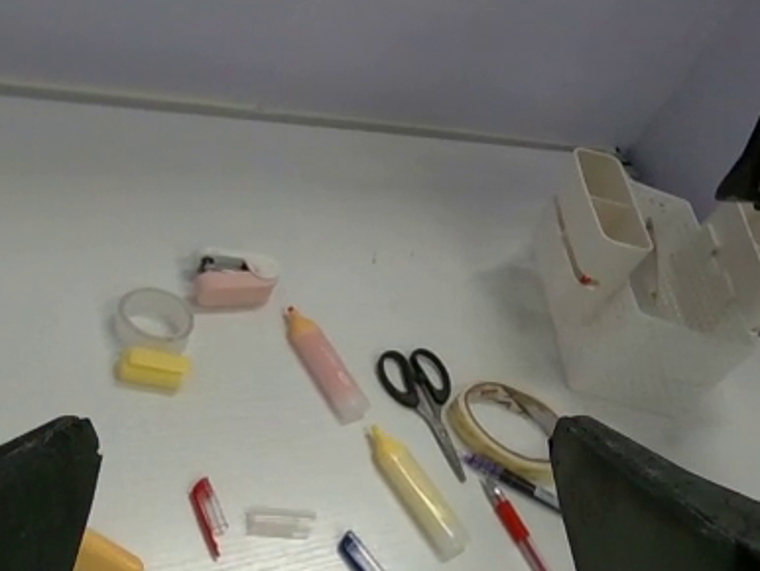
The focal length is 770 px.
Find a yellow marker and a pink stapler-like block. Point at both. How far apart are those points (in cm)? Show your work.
Yellow marker: pixel (414, 487), depth ≈ 51.5 cm
Pink stapler-like block: pixel (235, 280), depth ≈ 55.9 cm
Offset in the image plane ≈ 19.0 cm
Depth offset = 55.9 - 51.5 = 4.4 cm
Distance = √(offset in the image plane² + depth offset²) = √(19.0² + 4.4²) = 19.5 cm
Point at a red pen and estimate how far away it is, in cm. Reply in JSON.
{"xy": [510, 520], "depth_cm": 53.5}
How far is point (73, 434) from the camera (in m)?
0.140
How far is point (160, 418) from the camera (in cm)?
48.7
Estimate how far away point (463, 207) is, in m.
0.781
